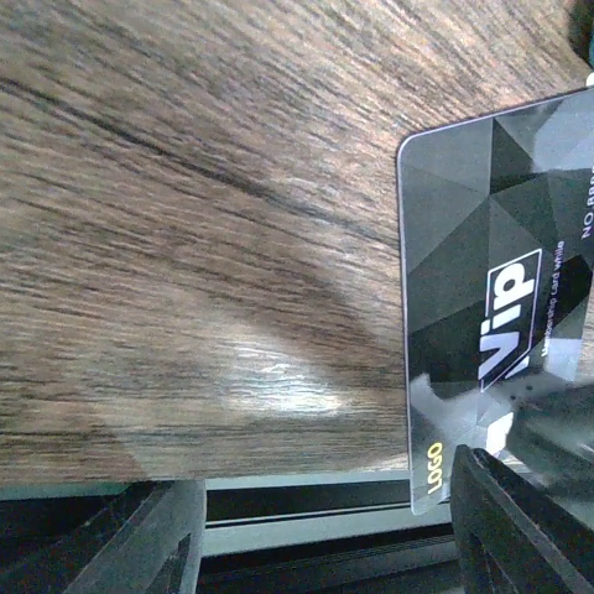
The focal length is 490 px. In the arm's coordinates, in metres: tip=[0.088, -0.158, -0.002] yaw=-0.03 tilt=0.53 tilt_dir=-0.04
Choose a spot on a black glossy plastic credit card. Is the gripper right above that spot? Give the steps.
Black glossy plastic credit card: at (503, 191)
Where the gripper would land: (328, 477)
Gap right in the picture: about 0.034 m
Gap up in the picture: about 0.052 m
Picture right, in the arm's axes = (cos(yaw), sin(yaw)) = (cos(-0.03), sin(-0.03)) = (1.000, -0.030)
Picture up, in the arm's axes = (-sin(yaw), cos(yaw)) = (0.030, 1.000)
Move = gap right * picture right + gap up * picture up = 0.034 * (1.000, -0.030) + 0.052 * (0.030, 1.000) = (0.036, 0.051) m
Target = tip + move = (0.088, -0.158) + (0.036, 0.051) = (0.124, -0.107) m
Distance to move = sqrt(0.036^2 + 0.051^2) = 0.062 m
Lined up (within 0.02 m)? 0.062 >= 0.02, so no
